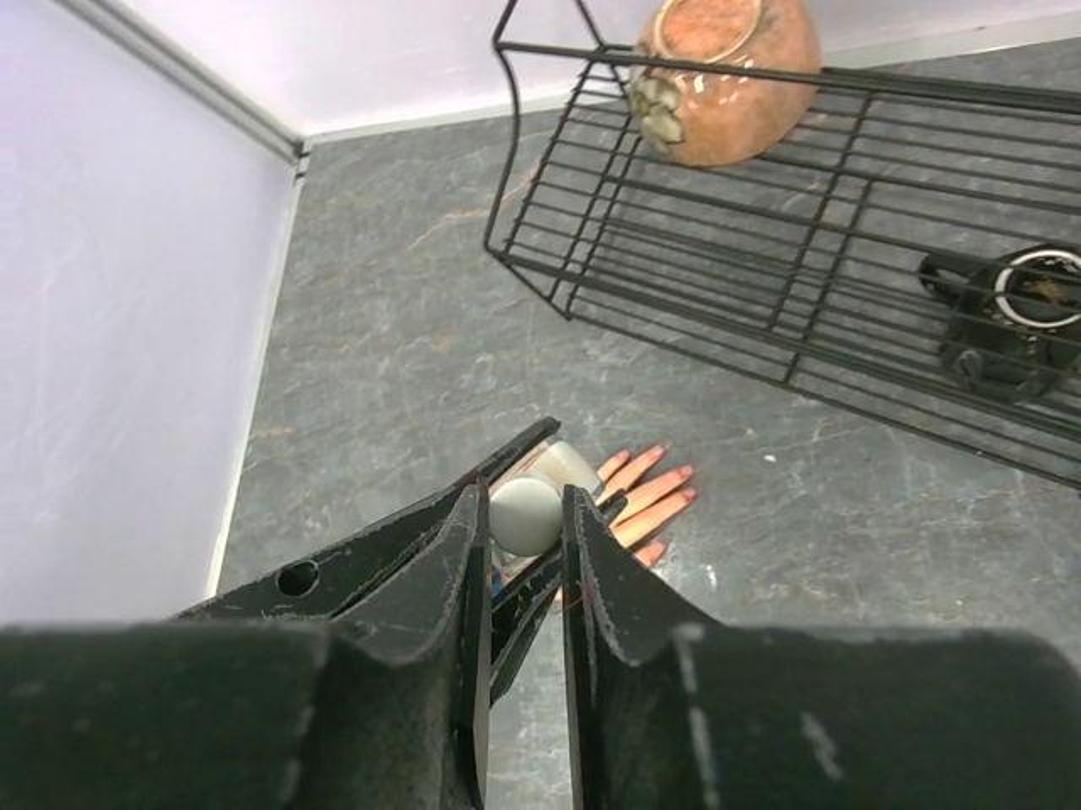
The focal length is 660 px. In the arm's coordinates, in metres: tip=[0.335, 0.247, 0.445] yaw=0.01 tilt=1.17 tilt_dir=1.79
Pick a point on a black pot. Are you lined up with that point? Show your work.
Black pot: at (1014, 313)
Going straight down, the gripper lands at: (545, 502)
Error right in the picture ≈ 0.160 m
Error up in the picture ≈ 0.127 m
Picture right, in the arm's axes = (cos(yaw), sin(yaw)) = (cos(0.01), sin(0.01)) = (1.000, 0.010)
Picture up, in the arm's axes = (-sin(yaw), cos(yaw)) = (-0.010, 1.000)
Move = error right * picture right + error up * picture up = 0.160 * (1.000, 0.010) + 0.127 * (-0.010, 1.000) = (0.159, 0.129) m
Target = tip + move = (0.335, 0.247) + (0.159, 0.129) = (0.494, 0.376) m
Distance to move = sqrt(0.159^2 + 0.129^2) = 0.205 m
Lined up (within 0.02 m)? 0.205 >= 0.02, so no
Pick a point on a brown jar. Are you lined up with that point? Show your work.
Brown jar: at (727, 83)
Going straight down, the gripper lands at: (545, 502)
Error right in the picture ≈ 0.024 m
Error up in the picture ≈ 0.280 m
Picture right, in the arm's axes = (cos(yaw), sin(yaw)) = (cos(0.01), sin(0.01)) = (1.000, 0.010)
Picture up, in the arm's axes = (-sin(yaw), cos(yaw)) = (-0.010, 1.000)
Move = error right * picture right + error up * picture up = 0.024 * (1.000, 0.010) + 0.280 * (-0.010, 1.000) = (0.021, 0.280) m
Target = tip + move = (0.335, 0.247) + (0.021, 0.280) = (0.356, 0.527) m
Distance to move = sqrt(0.021^2 + 0.280^2) = 0.281 m
Lined up (within 0.02 m)? 0.281 >= 0.02, so no
